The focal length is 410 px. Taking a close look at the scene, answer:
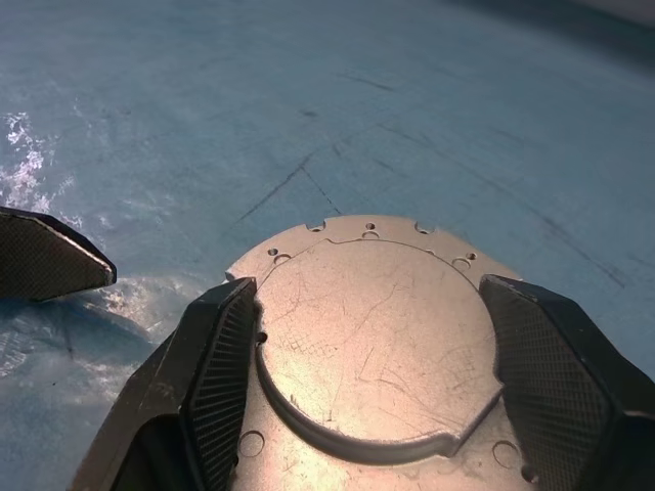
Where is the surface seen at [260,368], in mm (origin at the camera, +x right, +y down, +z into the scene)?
(-14, 27, 92)

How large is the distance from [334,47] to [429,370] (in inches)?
11.84

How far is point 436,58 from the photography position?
1.056ft

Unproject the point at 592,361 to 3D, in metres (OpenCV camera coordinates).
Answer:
(0.044, 0.018, 0.066)

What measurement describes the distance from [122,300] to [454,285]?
0.121 metres

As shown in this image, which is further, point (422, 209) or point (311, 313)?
point (422, 209)

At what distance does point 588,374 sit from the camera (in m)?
0.064

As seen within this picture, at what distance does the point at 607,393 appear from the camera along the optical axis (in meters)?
0.061

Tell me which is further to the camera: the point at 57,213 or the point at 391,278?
the point at 57,213

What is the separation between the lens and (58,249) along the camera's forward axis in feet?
0.408

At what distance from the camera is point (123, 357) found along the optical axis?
0.137m

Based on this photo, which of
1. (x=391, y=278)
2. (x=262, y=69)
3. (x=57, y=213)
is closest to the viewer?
(x=391, y=278)

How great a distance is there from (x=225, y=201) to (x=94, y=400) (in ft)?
0.335

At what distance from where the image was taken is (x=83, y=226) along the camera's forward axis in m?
0.177

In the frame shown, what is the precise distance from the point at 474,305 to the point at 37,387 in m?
0.135

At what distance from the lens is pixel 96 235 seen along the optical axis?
0.573ft

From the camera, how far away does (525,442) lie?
7.9 cm

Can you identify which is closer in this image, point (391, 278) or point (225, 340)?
point (225, 340)

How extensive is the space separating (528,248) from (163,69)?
26.1 cm

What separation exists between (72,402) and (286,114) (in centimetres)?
19.0

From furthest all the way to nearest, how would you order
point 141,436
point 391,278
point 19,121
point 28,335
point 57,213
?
point 19,121, point 57,213, point 28,335, point 391,278, point 141,436

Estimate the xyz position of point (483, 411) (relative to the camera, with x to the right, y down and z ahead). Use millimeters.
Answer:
(33, 33, 83)

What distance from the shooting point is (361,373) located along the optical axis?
0.288 ft
